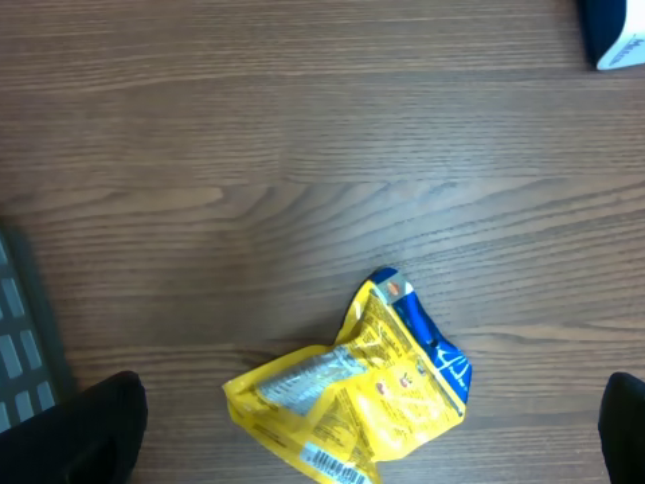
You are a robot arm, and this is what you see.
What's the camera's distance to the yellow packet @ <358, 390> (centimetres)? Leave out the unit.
33.1
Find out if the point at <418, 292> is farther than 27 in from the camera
No
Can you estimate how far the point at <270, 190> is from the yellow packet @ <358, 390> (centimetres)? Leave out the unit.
17.0
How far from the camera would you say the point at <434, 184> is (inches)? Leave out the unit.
13.7
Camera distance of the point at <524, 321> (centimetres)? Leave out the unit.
34.1
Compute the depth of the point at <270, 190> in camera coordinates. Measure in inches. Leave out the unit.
13.9
